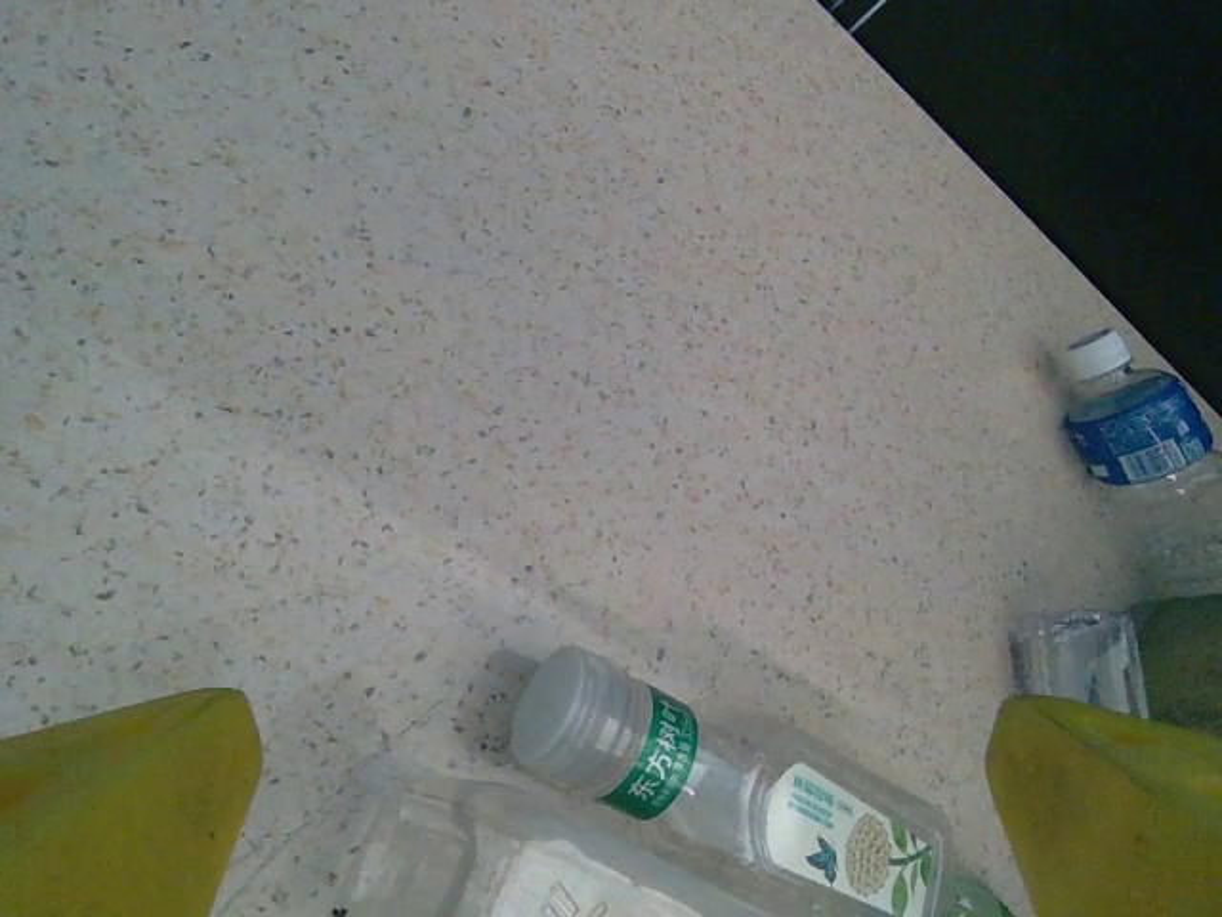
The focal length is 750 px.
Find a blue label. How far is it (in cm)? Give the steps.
Location: (1156, 438)
Edges: (1129, 406), (1156, 477)
Apparent size = sqrt((1156 - 1129)^2 + (477 - 406)^2) = 76 px
Physical size: about 4.6 cm
Depth = focal length * physical size / apparent size = 750 * 4.6 / 76 = 45.4 cm
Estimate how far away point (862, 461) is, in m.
0.38
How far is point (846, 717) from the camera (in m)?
0.33
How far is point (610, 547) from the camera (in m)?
0.29
